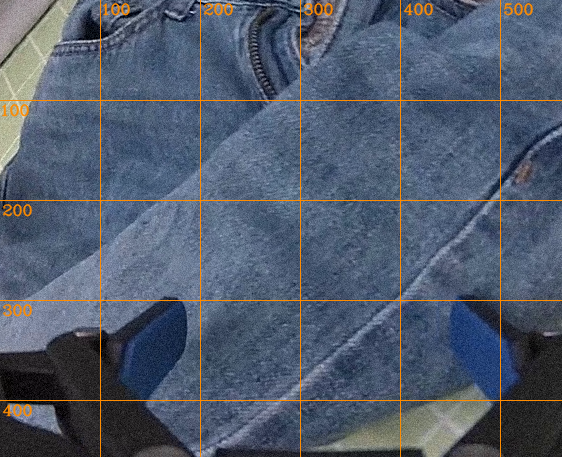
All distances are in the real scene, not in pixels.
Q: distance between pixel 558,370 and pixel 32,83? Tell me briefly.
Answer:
About 417 mm apart.
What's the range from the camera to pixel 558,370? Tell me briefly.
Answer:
The camera is 75 mm from pixel 558,370.
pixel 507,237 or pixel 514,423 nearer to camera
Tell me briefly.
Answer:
Pixel 514,423 is closest.
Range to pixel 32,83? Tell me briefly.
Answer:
Depth: 385 mm.
